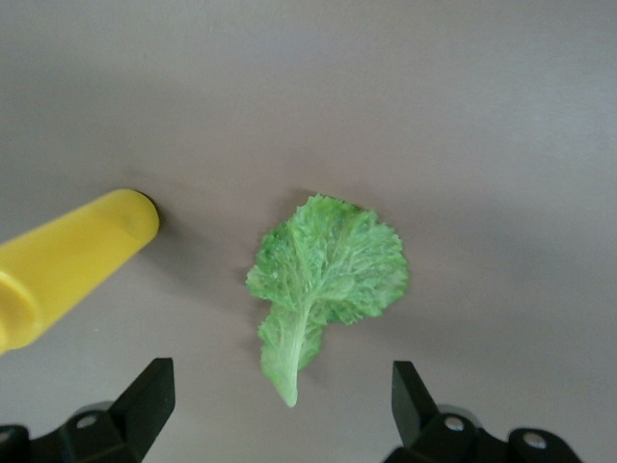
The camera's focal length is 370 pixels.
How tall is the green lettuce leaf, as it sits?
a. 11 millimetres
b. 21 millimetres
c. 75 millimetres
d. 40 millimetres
d
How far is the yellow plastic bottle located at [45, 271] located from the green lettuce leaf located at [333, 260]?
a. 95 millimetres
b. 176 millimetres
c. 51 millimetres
b
